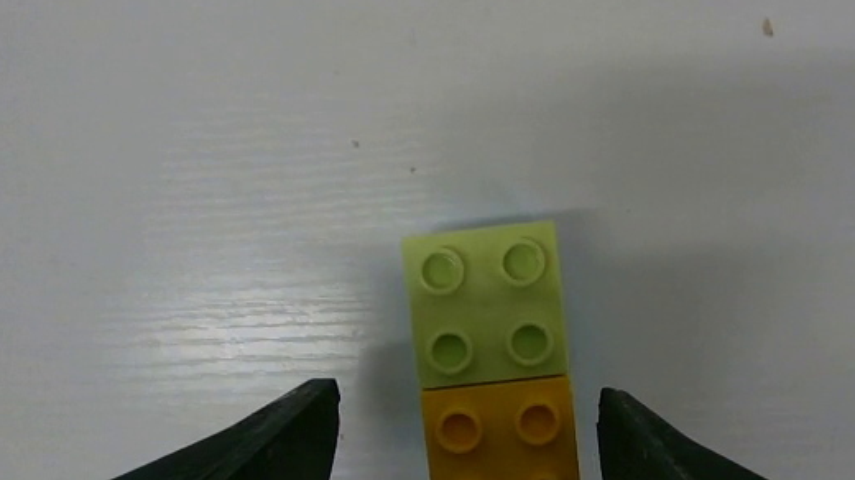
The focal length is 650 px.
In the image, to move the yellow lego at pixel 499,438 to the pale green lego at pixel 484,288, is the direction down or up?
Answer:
up
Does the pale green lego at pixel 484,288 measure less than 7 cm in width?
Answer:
Yes
